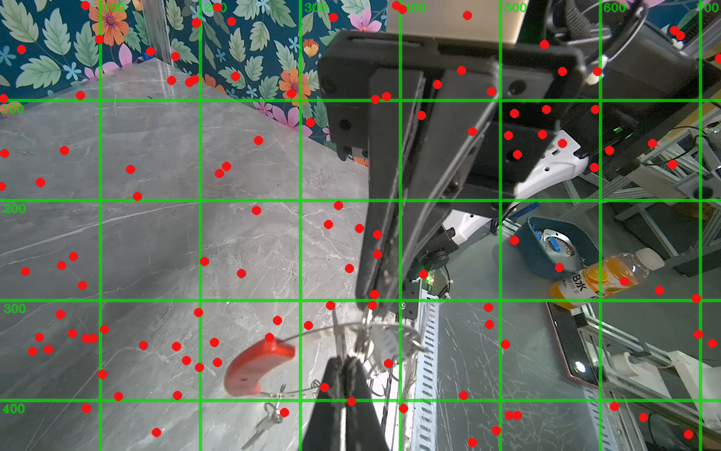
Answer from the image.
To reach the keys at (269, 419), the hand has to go left.
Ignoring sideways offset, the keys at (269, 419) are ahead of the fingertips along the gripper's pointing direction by 12.1 centimeters.
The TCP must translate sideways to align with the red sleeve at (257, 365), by 4.2 centimeters to the left.
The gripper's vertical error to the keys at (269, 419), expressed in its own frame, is 25.4 centimeters down.
